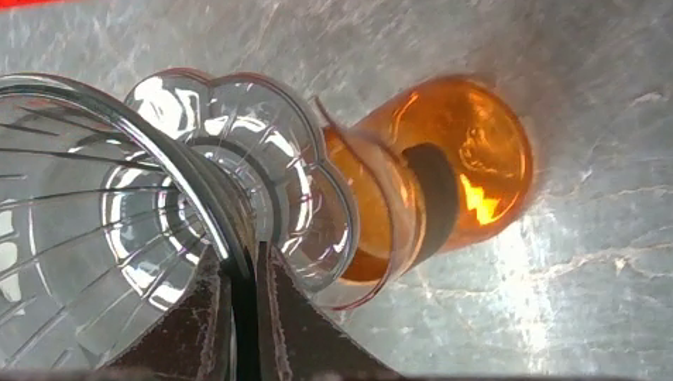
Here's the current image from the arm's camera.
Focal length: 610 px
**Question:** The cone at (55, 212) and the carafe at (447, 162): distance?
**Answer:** I get 6.3 in.

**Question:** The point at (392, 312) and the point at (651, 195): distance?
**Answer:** I get 6.3 in.

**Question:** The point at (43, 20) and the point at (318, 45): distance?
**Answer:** I get 12.2 in.

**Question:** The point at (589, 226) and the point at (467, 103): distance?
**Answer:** I get 3.3 in.

